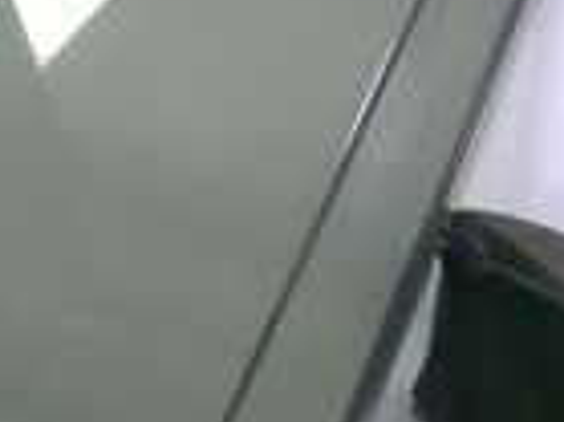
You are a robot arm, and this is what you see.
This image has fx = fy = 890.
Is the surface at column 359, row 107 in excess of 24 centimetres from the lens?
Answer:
No.
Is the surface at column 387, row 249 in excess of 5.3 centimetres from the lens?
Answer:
Yes.
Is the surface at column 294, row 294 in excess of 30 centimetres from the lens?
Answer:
No.
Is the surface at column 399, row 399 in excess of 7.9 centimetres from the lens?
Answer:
Yes.
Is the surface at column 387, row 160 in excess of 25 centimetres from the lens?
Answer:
No.
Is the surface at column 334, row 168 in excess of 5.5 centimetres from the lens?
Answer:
Yes.
